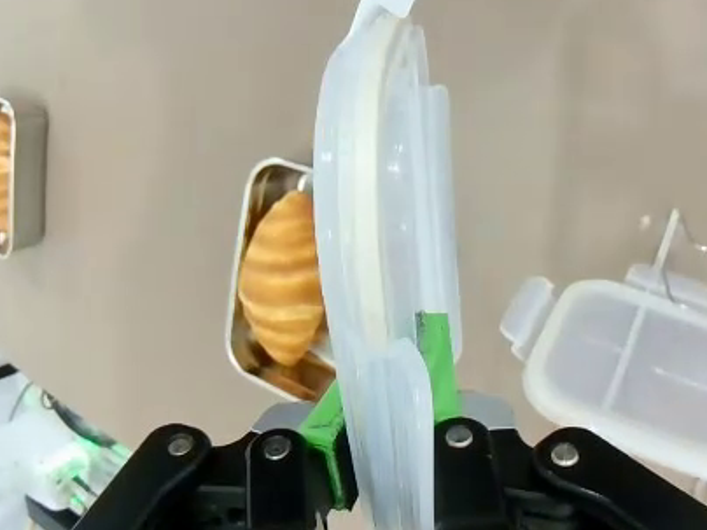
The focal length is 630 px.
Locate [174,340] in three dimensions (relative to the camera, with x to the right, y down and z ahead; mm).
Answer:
(-184, 78, 637)

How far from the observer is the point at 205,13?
20.81 inches

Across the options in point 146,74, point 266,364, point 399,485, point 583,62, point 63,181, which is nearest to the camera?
point 399,485

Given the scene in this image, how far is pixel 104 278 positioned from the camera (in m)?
0.670

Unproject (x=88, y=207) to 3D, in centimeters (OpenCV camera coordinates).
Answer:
(-29.2, -5.9, 65.9)

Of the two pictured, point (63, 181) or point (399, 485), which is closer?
point (399, 485)

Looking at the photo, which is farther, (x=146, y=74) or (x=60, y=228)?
(x=60, y=228)

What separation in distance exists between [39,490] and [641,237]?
38.36 inches

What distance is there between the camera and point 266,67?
1.670 feet

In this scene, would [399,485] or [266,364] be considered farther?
[266,364]

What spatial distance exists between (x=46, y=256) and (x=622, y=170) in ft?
2.116

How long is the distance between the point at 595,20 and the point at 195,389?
1.658ft

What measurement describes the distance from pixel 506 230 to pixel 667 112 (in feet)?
0.459

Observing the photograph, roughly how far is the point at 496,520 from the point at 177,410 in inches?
24.54

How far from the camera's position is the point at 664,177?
0.382 metres

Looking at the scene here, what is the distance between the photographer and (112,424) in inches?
28.81

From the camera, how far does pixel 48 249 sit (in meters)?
0.716

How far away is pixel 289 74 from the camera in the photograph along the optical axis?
19.70 inches

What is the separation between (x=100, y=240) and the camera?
2.167 ft

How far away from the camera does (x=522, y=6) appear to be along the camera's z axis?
0.401 metres

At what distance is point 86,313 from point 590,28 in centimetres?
60.8

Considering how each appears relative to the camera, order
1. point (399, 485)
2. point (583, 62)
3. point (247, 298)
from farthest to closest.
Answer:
1. point (247, 298)
2. point (583, 62)
3. point (399, 485)

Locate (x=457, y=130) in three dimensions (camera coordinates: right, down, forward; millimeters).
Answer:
(74, -96, 445)
